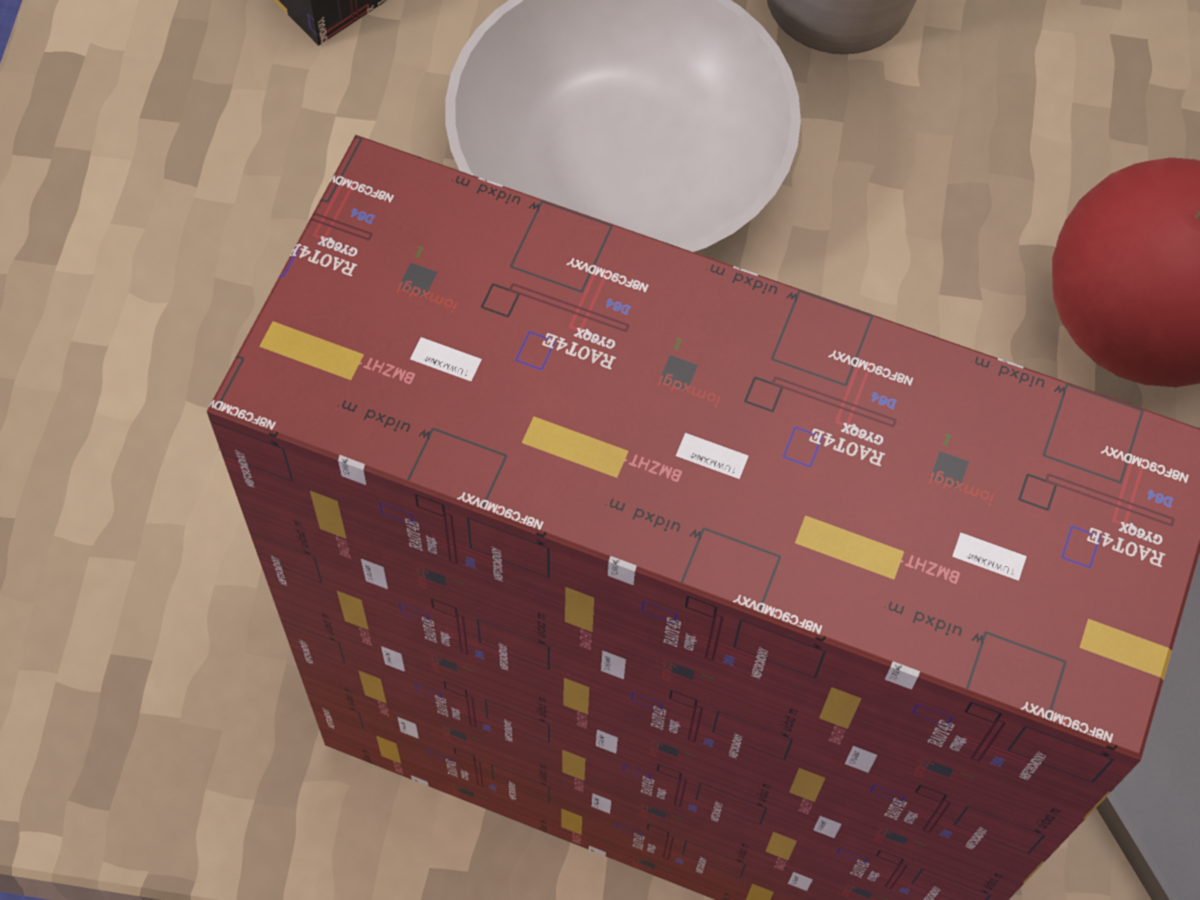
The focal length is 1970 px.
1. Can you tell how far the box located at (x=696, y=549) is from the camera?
345 millimeters
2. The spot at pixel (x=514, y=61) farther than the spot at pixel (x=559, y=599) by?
253 millimeters
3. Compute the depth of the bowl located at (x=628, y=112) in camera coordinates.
630 millimeters
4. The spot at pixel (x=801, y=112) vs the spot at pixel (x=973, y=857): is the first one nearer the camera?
Nope
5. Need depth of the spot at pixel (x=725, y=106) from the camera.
626 millimeters
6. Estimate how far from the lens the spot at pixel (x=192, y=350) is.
594 millimeters
